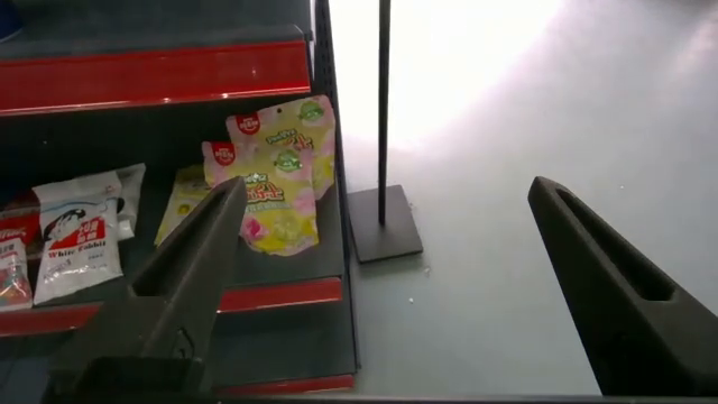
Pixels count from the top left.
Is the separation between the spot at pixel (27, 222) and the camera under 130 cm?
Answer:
Yes.
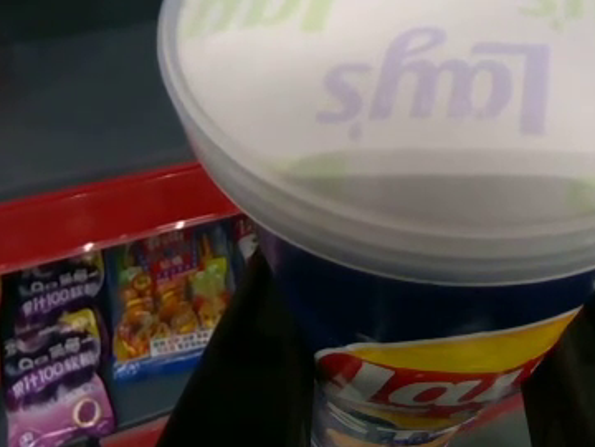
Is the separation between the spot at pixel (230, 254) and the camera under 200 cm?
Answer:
Yes.
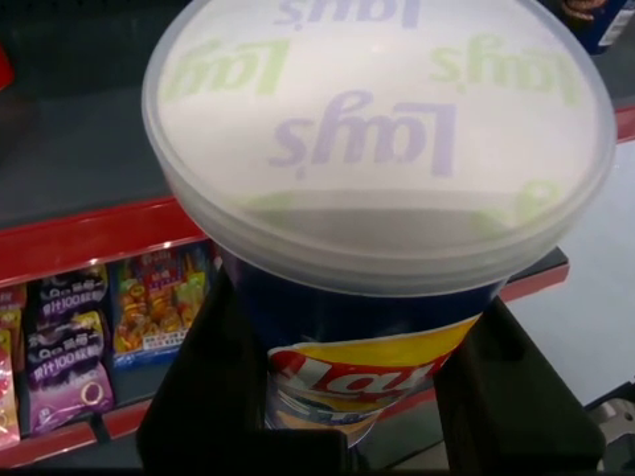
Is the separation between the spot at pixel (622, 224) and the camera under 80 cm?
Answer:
No.
